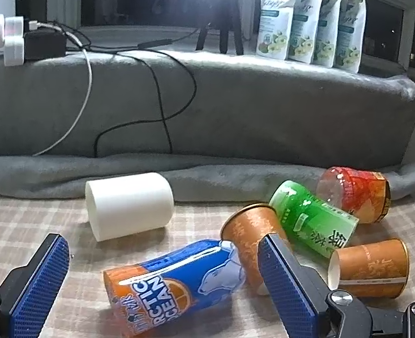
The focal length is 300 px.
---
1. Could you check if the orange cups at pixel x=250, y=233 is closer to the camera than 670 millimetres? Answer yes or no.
Yes
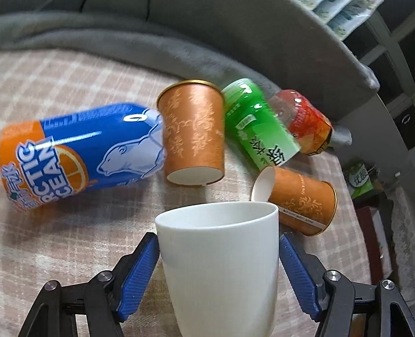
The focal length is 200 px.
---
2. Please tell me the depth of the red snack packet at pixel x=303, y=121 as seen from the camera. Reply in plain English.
250 millimetres.
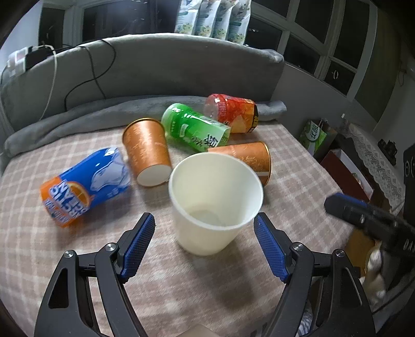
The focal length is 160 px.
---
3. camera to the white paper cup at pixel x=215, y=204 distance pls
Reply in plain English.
It's roughly 177 millimetres from the lens.
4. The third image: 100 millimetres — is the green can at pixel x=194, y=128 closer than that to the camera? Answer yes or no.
No
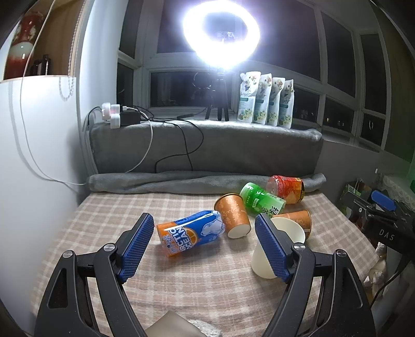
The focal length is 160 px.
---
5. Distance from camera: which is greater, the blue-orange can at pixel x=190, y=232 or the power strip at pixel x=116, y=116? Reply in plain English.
I think the power strip.
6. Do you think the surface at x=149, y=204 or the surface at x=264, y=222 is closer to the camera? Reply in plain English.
The closer one is the surface at x=264, y=222.
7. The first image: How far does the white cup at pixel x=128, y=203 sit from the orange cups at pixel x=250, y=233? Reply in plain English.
Roughly 137 millimetres in a straight line.
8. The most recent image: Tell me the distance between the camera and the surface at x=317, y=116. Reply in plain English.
Close to 1196 millimetres.
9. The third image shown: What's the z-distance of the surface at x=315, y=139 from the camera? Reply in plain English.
Approximately 570 millimetres.
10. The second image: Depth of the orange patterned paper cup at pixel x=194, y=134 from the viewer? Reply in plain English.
162 millimetres.
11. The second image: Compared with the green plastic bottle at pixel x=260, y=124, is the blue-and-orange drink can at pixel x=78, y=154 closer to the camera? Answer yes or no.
Yes
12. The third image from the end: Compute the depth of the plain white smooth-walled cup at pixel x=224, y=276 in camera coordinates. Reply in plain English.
Roughly 83 millimetres from the viewpoint.
